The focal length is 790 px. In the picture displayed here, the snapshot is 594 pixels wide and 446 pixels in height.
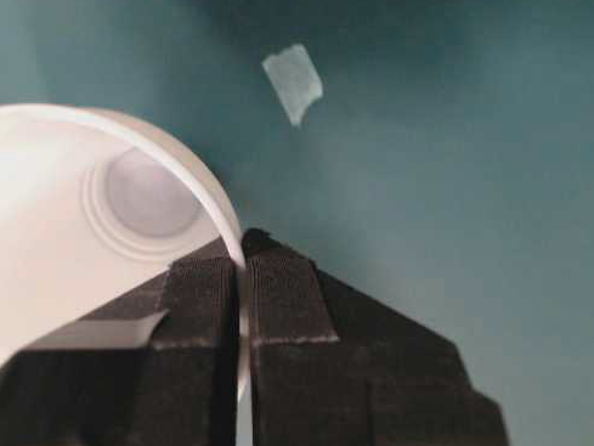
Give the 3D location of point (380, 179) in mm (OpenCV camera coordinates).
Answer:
(23, -12, 216)

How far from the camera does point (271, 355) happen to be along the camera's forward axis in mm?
93

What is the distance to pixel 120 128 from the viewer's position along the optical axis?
13.0 centimetres

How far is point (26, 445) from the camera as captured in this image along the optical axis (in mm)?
77

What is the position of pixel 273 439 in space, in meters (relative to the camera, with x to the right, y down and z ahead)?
(-0.002, 0.022, 0.078)

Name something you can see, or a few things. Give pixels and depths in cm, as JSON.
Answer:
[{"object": "paper cup", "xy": [16, 244], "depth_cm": 17.5}]

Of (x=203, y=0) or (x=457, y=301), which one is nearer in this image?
(x=203, y=0)

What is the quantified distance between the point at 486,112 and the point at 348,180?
0.132ft

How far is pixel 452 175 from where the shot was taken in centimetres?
21.4

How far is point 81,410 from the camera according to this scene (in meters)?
0.079

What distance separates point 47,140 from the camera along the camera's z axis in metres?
0.166

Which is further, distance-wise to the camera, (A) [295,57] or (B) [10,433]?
(A) [295,57]

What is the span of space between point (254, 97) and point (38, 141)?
67 mm

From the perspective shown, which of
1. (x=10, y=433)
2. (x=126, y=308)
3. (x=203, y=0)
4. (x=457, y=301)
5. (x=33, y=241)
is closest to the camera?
(x=10, y=433)

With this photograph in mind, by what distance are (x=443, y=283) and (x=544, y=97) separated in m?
0.057

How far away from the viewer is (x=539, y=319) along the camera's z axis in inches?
8.87

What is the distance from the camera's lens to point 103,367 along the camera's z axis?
88 mm

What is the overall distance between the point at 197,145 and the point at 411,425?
0.494ft
